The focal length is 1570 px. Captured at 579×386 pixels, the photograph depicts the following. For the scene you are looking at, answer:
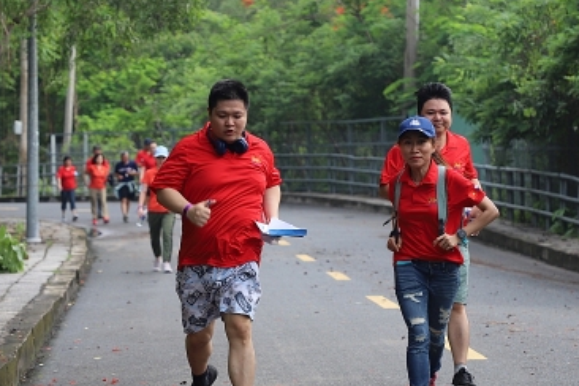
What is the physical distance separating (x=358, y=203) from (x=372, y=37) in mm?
6482

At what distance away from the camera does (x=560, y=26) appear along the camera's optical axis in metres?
24.6

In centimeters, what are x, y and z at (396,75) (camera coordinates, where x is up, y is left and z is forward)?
(330, -299, 4427)

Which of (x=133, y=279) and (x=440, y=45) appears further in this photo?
(x=440, y=45)

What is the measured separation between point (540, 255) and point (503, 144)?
5.03 metres

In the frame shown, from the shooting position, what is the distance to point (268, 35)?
50287 mm

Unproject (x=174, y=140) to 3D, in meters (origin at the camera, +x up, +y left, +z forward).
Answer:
(1.93, 4.18, 57.21)

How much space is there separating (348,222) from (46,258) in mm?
13047

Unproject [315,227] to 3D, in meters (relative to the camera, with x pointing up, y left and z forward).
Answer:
(-0.68, -0.52, 31.64)

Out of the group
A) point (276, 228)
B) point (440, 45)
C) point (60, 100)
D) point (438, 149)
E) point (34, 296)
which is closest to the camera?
point (276, 228)

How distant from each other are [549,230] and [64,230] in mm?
9355

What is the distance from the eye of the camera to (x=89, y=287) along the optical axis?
18.6m

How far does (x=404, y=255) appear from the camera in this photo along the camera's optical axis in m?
8.60

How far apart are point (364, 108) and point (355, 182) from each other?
8.81 ft

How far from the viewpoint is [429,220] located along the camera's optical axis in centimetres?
853

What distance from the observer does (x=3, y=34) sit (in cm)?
2467

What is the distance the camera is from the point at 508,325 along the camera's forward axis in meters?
13.5

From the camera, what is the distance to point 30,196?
25.5 meters

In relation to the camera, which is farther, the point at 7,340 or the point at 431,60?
the point at 431,60

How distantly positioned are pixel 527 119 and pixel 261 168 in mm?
19506

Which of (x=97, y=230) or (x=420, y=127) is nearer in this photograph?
(x=420, y=127)

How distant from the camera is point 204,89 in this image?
54.5 meters

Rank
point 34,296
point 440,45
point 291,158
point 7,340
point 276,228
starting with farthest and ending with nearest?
point 291,158 > point 440,45 > point 34,296 > point 7,340 > point 276,228
